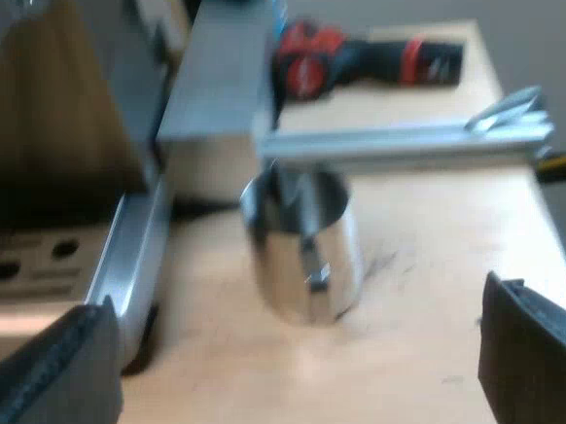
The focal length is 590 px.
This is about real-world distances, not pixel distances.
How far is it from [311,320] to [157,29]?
44.4 cm

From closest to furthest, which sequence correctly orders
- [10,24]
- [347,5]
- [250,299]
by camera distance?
[10,24] < [250,299] < [347,5]

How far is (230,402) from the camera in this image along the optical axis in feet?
1.247

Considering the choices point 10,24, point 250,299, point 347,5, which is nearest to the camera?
point 10,24

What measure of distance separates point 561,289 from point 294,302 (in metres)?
0.186

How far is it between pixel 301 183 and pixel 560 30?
2.897 feet

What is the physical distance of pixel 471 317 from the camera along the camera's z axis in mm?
404

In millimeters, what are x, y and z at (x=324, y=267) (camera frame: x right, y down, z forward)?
(25, 34, 355)

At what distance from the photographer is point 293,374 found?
38.9cm

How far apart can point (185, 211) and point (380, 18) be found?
71.0cm

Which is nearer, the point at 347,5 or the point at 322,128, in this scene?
the point at 322,128

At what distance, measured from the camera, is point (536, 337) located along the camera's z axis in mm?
93

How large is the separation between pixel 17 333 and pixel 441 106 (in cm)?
42.6

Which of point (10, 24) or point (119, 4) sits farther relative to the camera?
point (119, 4)

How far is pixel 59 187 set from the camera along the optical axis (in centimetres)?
46.8

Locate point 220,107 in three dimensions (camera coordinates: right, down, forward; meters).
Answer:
(-0.053, -0.088, 0.500)

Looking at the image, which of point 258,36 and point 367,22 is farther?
point 367,22

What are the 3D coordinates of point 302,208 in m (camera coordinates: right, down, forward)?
(0.015, -0.002, 0.431)

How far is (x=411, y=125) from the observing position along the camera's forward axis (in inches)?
20.57

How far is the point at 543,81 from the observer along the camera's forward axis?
1161 mm

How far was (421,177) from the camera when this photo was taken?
520 millimetres

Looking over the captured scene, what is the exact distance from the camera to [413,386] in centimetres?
37.2

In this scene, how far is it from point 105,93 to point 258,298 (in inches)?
7.14
